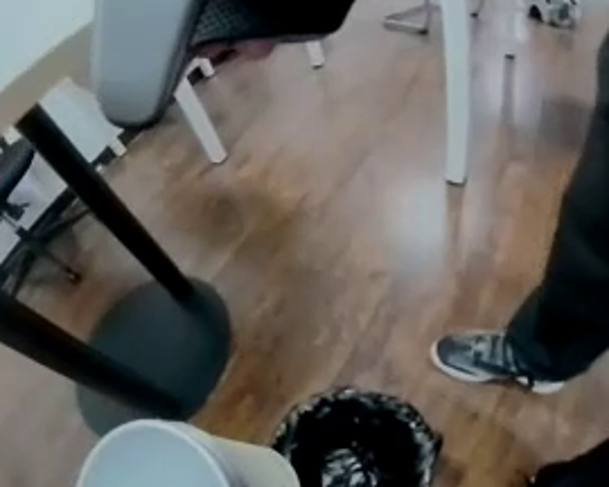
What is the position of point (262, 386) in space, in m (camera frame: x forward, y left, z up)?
(0.703, 0.085, -0.313)

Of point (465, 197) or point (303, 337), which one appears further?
point (465, 197)

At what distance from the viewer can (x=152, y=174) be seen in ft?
5.182

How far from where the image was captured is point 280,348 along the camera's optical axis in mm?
773

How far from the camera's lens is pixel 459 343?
65.9cm

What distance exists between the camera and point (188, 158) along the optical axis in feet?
5.151

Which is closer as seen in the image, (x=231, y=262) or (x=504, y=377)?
(x=504, y=377)

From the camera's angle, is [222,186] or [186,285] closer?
[186,285]

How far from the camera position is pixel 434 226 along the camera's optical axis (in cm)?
95.1

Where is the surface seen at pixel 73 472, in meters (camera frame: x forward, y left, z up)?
(0.602, 0.578, -0.565)

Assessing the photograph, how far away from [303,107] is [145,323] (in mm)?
1211

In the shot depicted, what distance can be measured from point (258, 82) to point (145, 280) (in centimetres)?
146.7

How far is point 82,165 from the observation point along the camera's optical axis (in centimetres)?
61.3

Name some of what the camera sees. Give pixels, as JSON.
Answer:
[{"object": "cup", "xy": [154, 474]}, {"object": "bin", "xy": [357, 452]}]

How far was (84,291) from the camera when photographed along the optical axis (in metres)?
1.098

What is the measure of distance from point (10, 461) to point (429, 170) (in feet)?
5.301

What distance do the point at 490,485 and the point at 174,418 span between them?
2.179 feet

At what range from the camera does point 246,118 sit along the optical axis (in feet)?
5.581
